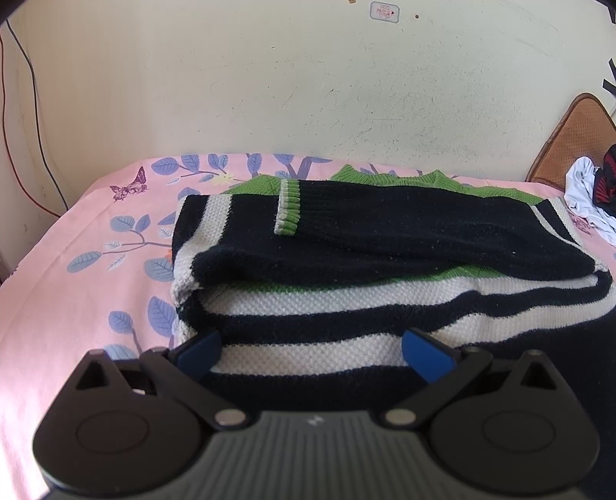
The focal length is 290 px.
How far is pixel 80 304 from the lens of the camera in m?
0.167

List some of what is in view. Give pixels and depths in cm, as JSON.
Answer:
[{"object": "pink leaf-print bedsheet", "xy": [76, 250], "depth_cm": 22.1}, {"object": "navy sweater", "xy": [385, 238], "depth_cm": 19.2}]

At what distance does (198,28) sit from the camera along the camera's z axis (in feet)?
0.807

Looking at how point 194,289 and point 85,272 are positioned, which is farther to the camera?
point 85,272

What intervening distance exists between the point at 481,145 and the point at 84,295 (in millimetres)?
477

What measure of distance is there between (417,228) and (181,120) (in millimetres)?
310

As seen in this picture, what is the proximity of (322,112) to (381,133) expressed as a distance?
78 millimetres

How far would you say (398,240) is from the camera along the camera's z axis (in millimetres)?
189

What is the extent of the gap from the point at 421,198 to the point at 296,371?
18.3 centimetres

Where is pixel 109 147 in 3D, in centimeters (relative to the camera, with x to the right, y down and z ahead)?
(-29.4, -15.5, 33.3)

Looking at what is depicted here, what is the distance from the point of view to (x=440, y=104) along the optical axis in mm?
302

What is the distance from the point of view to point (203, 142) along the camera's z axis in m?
0.343

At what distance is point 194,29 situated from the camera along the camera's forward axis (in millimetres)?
246

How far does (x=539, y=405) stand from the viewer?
4.8 cm

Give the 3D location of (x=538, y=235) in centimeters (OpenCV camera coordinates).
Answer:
(21.6, -1.6, 20.8)

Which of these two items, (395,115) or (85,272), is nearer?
(85,272)

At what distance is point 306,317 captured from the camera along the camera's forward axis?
0.521 feet

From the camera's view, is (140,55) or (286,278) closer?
(286,278)
